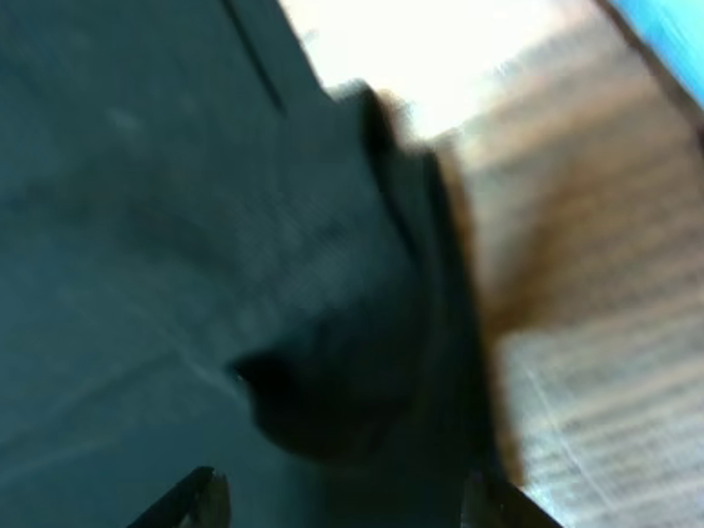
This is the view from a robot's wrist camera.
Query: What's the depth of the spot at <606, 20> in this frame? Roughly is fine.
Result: 4 inches
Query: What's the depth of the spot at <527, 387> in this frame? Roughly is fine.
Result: 5 inches
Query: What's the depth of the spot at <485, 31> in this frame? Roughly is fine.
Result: 4 inches
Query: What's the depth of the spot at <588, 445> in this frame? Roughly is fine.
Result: 5 inches
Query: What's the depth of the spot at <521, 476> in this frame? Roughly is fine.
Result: 5 inches
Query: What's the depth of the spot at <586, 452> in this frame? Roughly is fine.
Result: 5 inches
